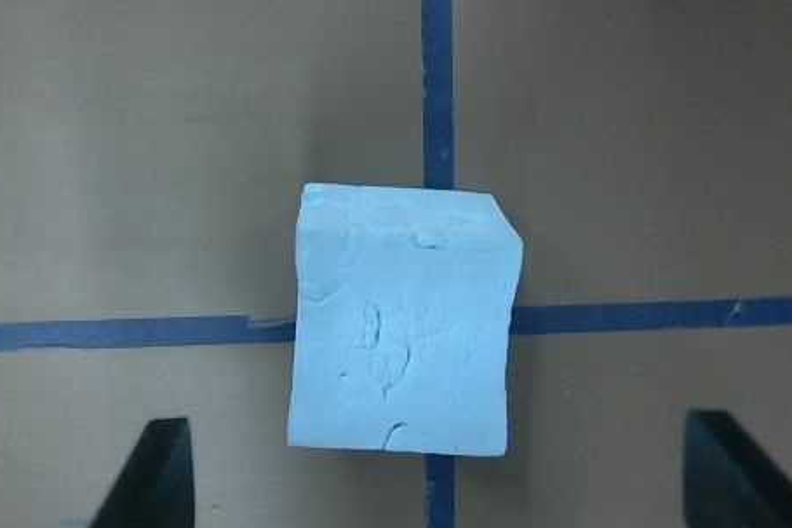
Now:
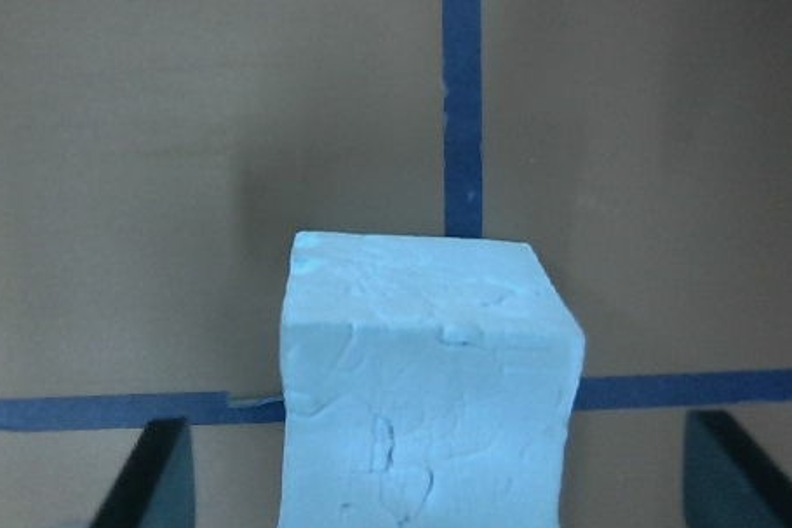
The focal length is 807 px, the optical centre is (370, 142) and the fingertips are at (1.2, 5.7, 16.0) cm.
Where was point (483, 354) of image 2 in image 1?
[447, 255]
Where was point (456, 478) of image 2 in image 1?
[427, 353]
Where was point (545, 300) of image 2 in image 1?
[497, 224]
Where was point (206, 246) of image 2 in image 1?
[234, 196]
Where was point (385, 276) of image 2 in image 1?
[375, 209]
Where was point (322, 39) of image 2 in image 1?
[327, 28]
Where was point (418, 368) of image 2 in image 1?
[399, 265]
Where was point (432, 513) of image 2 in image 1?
[409, 381]
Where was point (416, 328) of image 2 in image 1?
[397, 235]
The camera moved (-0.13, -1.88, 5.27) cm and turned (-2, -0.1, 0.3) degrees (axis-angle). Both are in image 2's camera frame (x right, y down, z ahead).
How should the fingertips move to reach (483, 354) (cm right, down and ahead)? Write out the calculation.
Same point in image 1: (447, 255)
Lens distortion: small
With the camera's turn undone = (447, 255) rotated by (2, 0.1, -0.3) degrees = (449, 226)
Shift in y = 226 − 354 = -128 px
Pixels from centre = 226 − 142 = 84 px
Depth = (focal length × move down − pixels from centre × move ahead) / shift = (807 × (-1.88) − 84 × 5.27) / (-128) = (-1517.16 − 442.68) / (-128) = -1959.84 / (-128) = 15.3 cm
Right of the camera = (x − centre x) × depth / focal length = (483 − 370) × 15.3 / 807 = 2.1 cm
Down from the camera = (y − centre y) × depth / focal length = (354 − 142) × 15.3 / 807 = 4.0 cm
Offset = (right, down, depth) − fingertips = (2.1, 4.0, 15.3) − (1.2, 5.7, 16.0) = (0.9, -1.7, -0.7) cm
Between the fingers? maybe
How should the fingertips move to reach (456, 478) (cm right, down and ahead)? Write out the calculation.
Same point in image 1: (427, 353)
Lens distortion: small
With the camera's turn undone = (427, 353) rotated by (2, 0.1, -0.3) degrees = (429, 323)
Shift in y = 323 − 478 = -155 px
Pixels from centre = 323 − 142 = 181 px
Depth = (focal length × move down − pixels from centre × move ahead) / shift = (807 × (-1.88) − 181 × 5.27) / (-155) = (-1517.16 − 953.87) / (-155) = -2471.03 / (-155) = 15.9 cm
Right of the camera = (x − centre x) × depth / focal length = (456 − 370) × 15.9 / 807 = 1.7 cm
Down from the camera = (y − centre y) × depth / focal length = (478 − 142) × 15.9 / 807 = 6.6 cm
Offset = (right, down, depth) − fingertips = (1.7, 6.6, 15.9) − (1.2, 5.7, 16.0) = (0.5, 0.9, -0.1) cm
Between the fingers? yes
